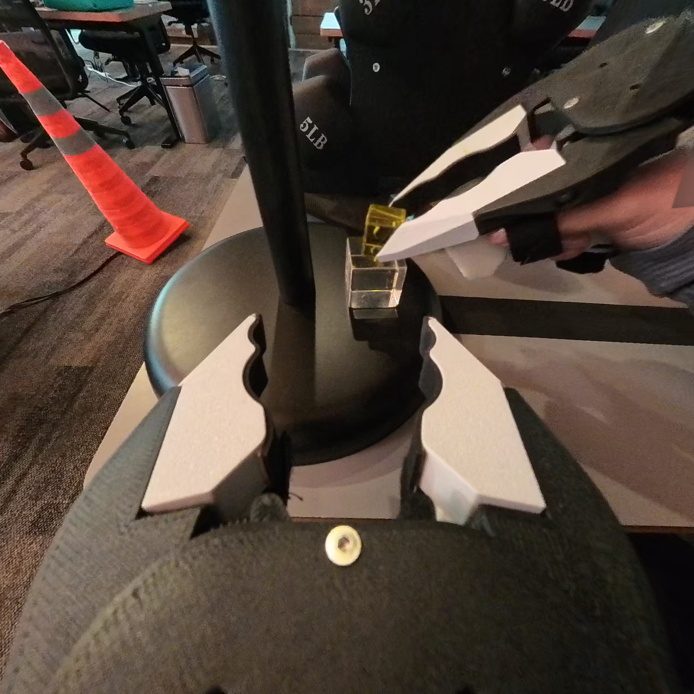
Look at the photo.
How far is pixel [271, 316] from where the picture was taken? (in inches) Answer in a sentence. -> Pixel [271, 316] appears at a camera distance of 8.7 in.
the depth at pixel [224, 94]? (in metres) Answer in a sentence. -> In camera coordinates, pixel [224, 94] has a depth of 3.105 m.
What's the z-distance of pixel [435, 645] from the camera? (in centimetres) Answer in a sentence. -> Along the camera's viewing axis, pixel [435, 645] is 4.0 cm out.
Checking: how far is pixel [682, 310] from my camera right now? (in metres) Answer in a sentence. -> The distance from the camera to pixel [682, 310] is 0.285 m.
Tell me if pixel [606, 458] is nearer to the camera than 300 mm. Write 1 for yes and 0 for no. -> 1
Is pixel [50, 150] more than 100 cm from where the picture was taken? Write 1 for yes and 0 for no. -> 1
